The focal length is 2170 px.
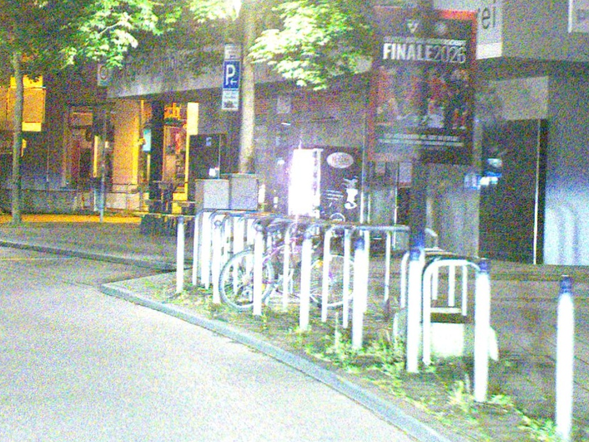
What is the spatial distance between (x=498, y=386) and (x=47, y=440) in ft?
9.43

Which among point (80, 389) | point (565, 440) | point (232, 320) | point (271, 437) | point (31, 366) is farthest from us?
point (232, 320)

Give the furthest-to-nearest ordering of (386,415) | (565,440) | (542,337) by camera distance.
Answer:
(542,337) → (386,415) → (565,440)

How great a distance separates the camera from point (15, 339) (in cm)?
1969

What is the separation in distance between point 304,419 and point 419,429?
116 centimetres

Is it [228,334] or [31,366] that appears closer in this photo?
[31,366]

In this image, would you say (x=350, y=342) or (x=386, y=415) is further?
(x=350, y=342)

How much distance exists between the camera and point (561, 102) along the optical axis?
114ft

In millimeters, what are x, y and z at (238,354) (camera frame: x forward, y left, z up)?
(18463, 474, -1132)

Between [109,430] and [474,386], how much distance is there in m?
3.07

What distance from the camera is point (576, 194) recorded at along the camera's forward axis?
114 feet

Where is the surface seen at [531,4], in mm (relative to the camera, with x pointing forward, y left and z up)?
(34128, -3720, 3382)

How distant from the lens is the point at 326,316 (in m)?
21.8

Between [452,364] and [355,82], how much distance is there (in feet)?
79.5

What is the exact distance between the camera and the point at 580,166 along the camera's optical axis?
3479 centimetres

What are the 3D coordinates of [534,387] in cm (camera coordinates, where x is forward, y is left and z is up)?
(1498, -165, -114)

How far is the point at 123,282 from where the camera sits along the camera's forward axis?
2892 cm

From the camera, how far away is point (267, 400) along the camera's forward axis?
14.9 m

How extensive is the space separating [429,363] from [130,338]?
5122mm

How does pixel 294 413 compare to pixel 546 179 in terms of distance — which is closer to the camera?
pixel 294 413

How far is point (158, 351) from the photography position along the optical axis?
18.7 m

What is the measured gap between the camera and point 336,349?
59.3 ft

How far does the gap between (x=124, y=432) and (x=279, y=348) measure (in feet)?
17.3
